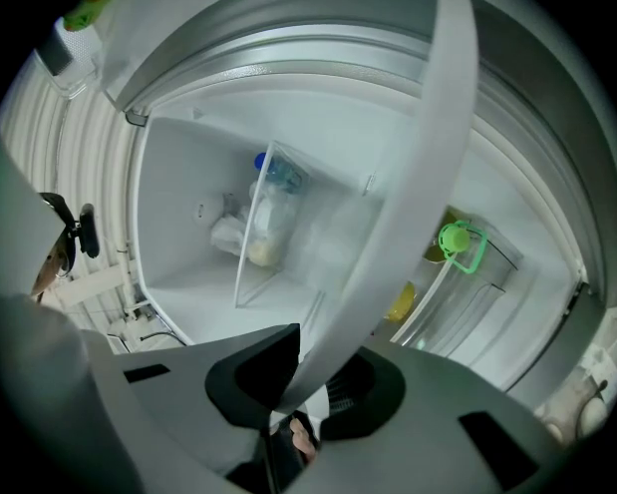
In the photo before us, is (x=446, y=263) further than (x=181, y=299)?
No

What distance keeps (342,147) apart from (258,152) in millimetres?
267

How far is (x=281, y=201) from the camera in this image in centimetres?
39.6

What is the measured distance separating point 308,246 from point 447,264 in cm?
43.3

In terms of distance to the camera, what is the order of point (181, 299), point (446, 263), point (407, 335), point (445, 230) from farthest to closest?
point (181, 299), point (407, 335), point (446, 263), point (445, 230)

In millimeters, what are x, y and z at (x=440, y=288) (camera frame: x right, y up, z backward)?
(249, -80, -227)

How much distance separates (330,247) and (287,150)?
35.5cm

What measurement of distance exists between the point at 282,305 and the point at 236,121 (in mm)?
467

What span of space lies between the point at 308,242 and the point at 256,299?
27.2 cm

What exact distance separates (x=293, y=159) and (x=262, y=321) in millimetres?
417

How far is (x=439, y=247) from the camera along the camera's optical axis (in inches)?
7.29

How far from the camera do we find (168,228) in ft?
1.013

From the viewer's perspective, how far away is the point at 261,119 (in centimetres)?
17.3

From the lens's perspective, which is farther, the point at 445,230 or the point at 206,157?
the point at 206,157

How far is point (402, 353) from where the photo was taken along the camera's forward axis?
59 mm

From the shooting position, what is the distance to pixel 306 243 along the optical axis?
56.7 cm

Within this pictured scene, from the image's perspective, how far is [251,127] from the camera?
0.679 feet

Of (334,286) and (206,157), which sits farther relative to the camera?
(334,286)

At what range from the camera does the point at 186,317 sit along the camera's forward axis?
283 millimetres

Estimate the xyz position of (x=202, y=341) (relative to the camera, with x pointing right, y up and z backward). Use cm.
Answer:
(-22.6, -20.2, -25.3)

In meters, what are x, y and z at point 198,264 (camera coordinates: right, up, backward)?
(-0.370, -0.061, -0.444)

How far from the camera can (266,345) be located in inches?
2.72

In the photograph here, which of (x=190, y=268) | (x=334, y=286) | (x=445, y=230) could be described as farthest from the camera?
(x=334, y=286)
